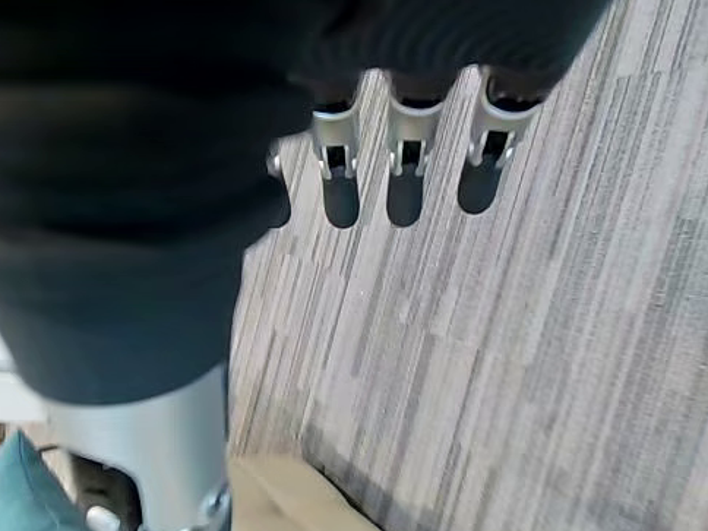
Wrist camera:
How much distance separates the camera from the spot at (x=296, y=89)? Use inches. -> 2.3 inches, roughly.
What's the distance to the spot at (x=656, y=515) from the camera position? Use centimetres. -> 54.0 centimetres.
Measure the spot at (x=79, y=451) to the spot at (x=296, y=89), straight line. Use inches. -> 2.1 inches or so.
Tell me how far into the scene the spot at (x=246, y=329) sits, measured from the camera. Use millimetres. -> The depth is 1290 millimetres.
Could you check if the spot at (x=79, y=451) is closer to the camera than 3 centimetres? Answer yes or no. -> No.
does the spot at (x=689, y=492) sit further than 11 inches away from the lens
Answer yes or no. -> Yes.
